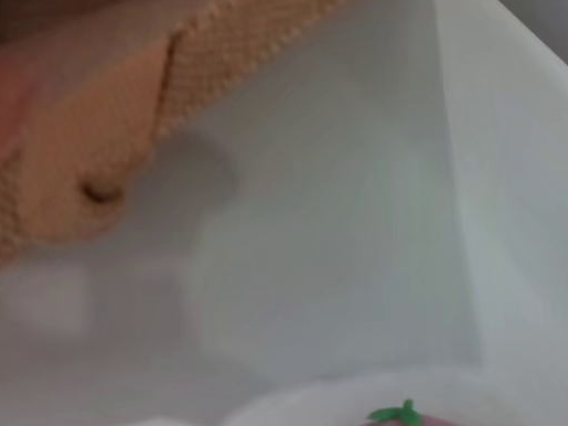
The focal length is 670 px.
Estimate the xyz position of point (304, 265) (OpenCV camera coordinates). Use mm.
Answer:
(8, 21, 268)

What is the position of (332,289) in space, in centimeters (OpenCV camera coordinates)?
(1.9, 3.0, 26.4)

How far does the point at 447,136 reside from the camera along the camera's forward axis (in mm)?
303

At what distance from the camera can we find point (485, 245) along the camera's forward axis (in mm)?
278

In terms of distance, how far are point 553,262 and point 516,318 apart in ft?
0.105

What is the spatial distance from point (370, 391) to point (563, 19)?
0.220 meters

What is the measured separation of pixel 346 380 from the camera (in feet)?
0.812

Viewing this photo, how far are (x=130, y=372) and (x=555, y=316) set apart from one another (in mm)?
166

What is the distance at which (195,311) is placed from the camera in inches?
10.08

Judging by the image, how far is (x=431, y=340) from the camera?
0.257 m

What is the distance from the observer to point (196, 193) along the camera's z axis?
280 millimetres

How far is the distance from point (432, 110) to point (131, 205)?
0.468 feet

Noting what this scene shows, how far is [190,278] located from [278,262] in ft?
0.116

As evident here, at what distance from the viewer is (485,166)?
0.297m

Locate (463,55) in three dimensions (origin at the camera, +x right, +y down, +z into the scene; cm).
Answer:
(8.8, -7.7, 32.5)

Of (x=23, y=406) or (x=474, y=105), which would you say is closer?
(x=23, y=406)

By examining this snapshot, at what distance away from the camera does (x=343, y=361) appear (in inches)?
9.87

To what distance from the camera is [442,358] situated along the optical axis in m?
0.254

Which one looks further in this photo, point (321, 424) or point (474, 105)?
point (474, 105)

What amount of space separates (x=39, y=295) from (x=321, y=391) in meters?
0.111
